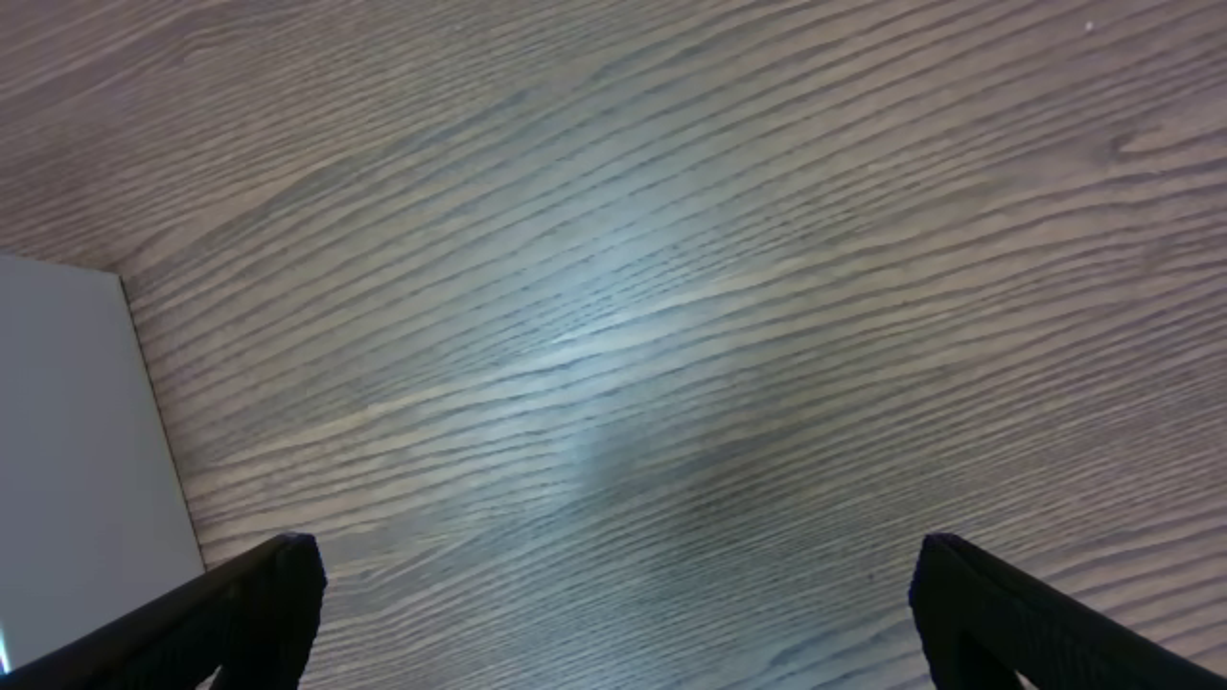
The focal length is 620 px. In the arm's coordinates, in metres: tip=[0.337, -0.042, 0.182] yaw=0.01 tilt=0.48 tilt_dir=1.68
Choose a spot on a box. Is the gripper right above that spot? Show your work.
Box: at (79, 441)
Going straight down, the gripper lands at: (630, 438)
Error right in the image ~ -0.228 m
Error up in the image ~ -0.002 m
Image right, in the arm's axes = (cos(yaw), sin(yaw)) = (cos(0.01), sin(0.01)) = (1.000, 0.010)
Image up, in the arm's axes = (-sin(yaw), cos(yaw)) = (-0.010, 1.000)
Move = error right * image right + error up * image up = -0.228 * (1.000, 0.010) + (-0.002) * (-0.010, 1.000) = (-0.228, -0.004) m
Target = tip + move = (0.337, -0.042) + (-0.228, -0.004) = (0.109, -0.046) m
Distance to move = sqrt((-0.228)**2 + (-0.004)**2) = 0.228 m
Lined up (within 0.02 m)? 0.228 >= 0.02, so no
